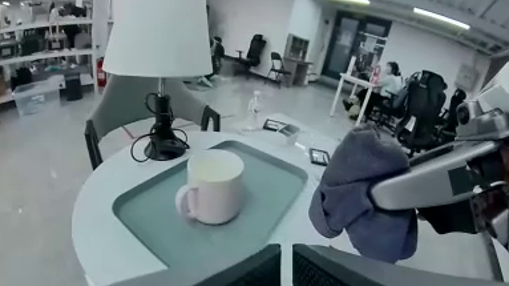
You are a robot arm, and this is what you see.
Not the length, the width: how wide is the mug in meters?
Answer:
0.082 m
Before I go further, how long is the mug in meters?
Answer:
0.118 m
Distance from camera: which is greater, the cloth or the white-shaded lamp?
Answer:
the white-shaded lamp
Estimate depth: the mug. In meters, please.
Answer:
0.260 m
